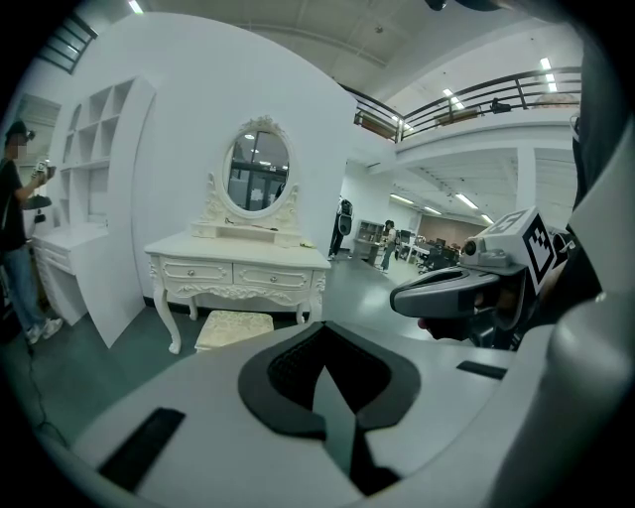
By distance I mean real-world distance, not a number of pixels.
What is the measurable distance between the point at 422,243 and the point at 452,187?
2190mm

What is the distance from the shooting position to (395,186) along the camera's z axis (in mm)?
4207

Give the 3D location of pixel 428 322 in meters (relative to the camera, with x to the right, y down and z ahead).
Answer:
(0.120, 0.078, 0.134)

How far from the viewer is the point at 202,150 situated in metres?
0.73

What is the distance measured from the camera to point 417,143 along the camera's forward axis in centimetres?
207.0

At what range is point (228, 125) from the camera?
73.1 centimetres

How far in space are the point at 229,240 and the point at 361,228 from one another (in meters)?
3.66

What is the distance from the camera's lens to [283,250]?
2.822 feet

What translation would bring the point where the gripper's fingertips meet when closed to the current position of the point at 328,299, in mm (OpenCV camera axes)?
(123, 562, 1796)

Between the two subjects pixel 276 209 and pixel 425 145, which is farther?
pixel 425 145

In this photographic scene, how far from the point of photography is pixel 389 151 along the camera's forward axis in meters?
2.62

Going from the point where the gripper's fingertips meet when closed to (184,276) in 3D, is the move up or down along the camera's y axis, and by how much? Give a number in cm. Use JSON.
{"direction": "down", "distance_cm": 6.3}

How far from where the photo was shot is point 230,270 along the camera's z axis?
658mm

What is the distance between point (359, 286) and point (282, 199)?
1986 millimetres

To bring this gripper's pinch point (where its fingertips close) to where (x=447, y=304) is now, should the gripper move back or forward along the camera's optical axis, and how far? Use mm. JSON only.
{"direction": "back", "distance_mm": 18}

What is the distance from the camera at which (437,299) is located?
97mm

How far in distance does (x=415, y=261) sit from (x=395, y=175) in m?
3.14

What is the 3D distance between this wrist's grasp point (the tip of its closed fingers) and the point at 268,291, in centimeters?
68.7

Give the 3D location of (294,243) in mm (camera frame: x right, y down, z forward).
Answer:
(-162, -57, 974)

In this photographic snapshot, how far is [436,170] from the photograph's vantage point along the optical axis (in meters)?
2.69

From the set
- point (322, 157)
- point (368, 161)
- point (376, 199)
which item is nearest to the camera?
point (322, 157)

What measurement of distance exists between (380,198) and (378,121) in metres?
2.00

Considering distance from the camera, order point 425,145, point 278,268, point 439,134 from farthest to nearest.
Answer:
point 425,145
point 439,134
point 278,268

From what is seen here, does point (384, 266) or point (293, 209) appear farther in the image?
point (384, 266)

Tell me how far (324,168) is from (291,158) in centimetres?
25.5

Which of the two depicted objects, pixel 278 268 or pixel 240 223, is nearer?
pixel 278 268

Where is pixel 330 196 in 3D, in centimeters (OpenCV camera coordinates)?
(9.2, -42.2, 109.9)
